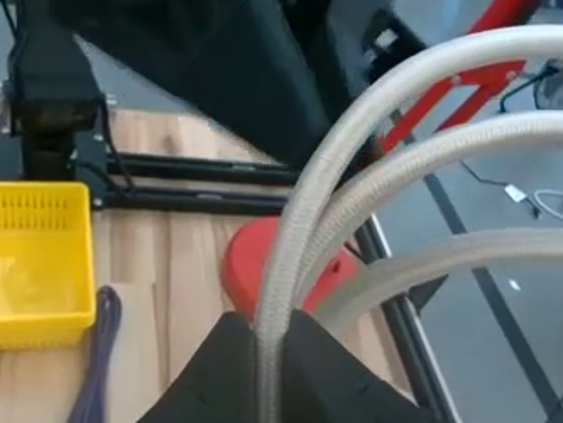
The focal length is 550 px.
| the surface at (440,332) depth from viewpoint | 69.9 in |
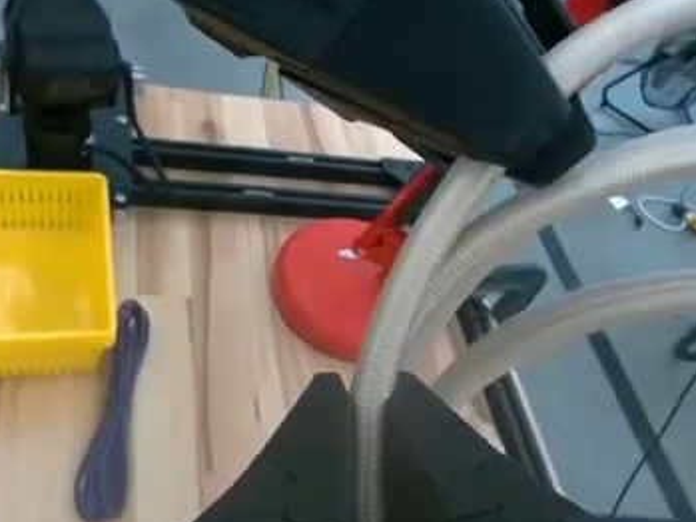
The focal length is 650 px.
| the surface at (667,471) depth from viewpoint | 66.2 in |
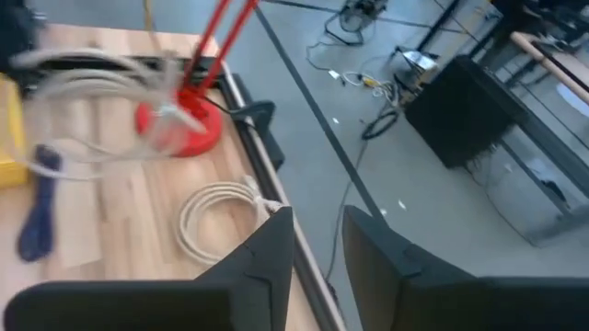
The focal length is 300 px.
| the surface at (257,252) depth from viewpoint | 2.7 in |
